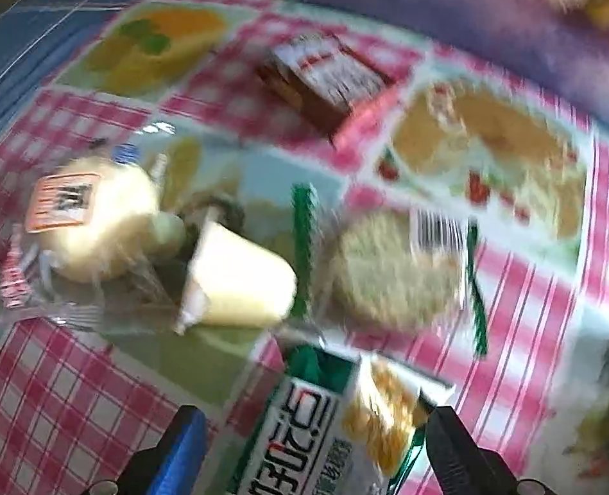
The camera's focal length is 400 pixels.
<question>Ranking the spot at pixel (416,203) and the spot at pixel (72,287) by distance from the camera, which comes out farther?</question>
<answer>the spot at pixel (416,203)</answer>
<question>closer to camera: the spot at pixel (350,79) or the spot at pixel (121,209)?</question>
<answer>the spot at pixel (121,209)</answer>
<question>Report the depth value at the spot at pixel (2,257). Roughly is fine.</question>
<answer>176 millimetres</answer>
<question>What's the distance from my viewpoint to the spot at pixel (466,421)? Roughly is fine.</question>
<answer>136 millimetres</answer>
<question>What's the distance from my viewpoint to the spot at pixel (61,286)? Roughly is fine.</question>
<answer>131 millimetres</answer>
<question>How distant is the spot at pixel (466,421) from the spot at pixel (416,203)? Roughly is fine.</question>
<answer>99 millimetres</answer>
